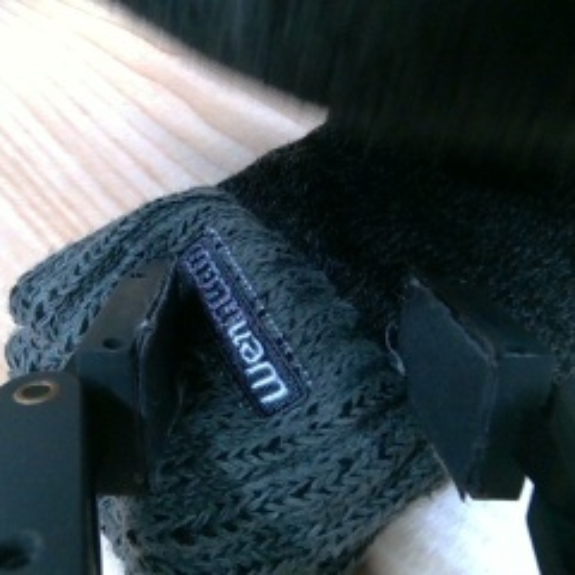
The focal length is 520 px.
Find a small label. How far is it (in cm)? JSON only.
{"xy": [271, 377], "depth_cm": 9.2}
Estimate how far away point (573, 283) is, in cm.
10.8
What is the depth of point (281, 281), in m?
0.102
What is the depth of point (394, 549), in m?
0.103
